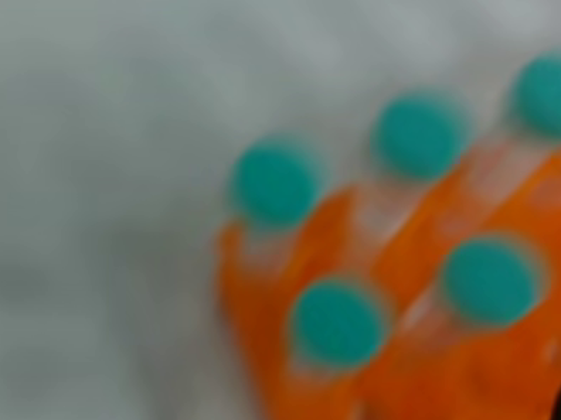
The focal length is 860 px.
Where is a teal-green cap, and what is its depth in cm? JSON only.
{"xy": [492, 277], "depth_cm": 18.8}
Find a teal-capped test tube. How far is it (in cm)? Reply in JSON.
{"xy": [278, 176], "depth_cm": 21.8}
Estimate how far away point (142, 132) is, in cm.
30.3
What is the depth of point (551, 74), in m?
0.221
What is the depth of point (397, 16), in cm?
33.8
